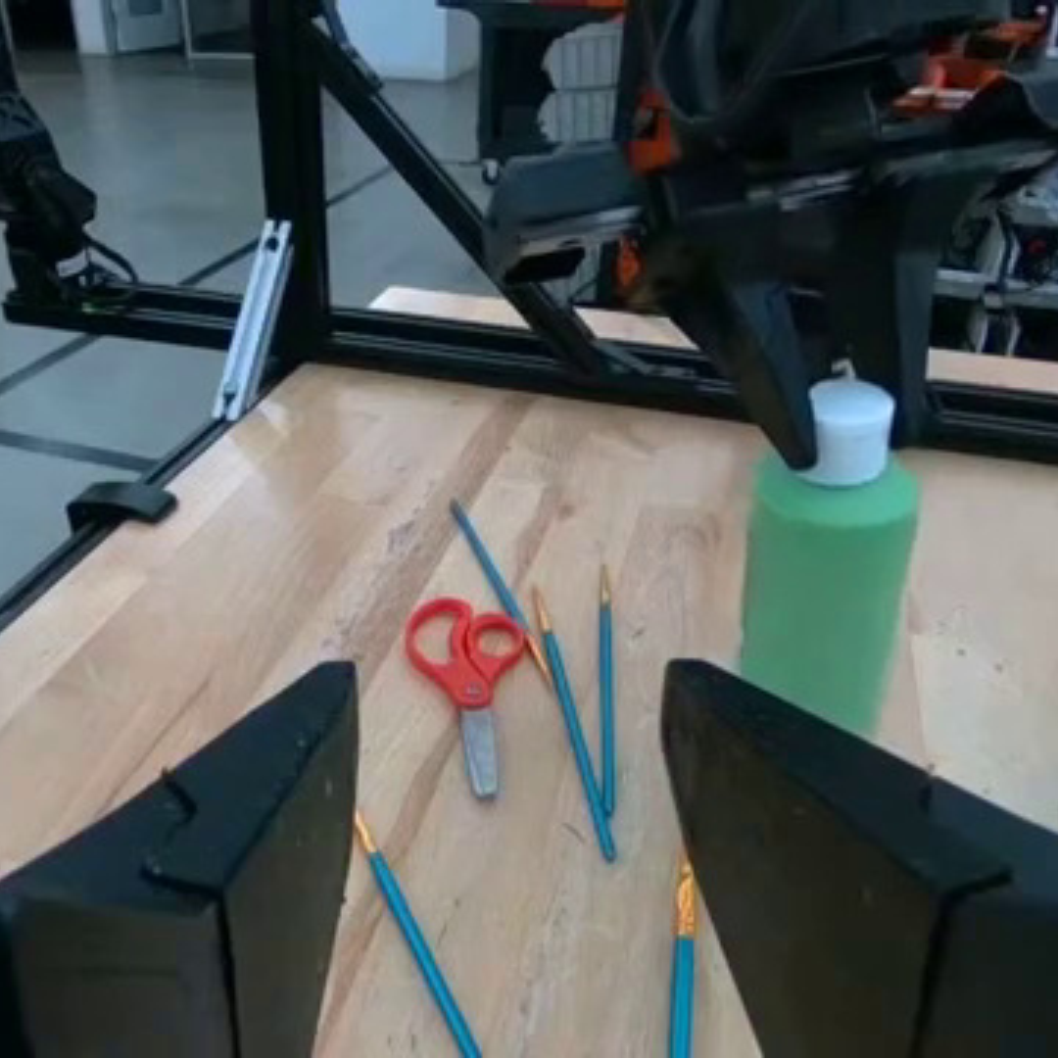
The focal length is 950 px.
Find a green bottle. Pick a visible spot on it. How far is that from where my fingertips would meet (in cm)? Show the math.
Where the fingertips would meet: at (507, 694), depth ~ 10.9 cm
Green bottle: at (839, 509), depth ~ 27.9 cm
Ahead = object depth - fingertip depth = 27.9 - 10.9 = 17.0 cm
Right of the fingertips ~ 11.5 cm
Down from the fingertips ~ -2.5 cm
Straight-line distance = sqrt(ahead**2 + right**2 + down**2) = sqrt(17.0**2 + 11.5**2 + (-2.5)**2) = 20.7 cm
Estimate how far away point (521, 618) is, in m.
0.47
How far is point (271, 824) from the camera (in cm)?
6.8
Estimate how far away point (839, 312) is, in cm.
29.6
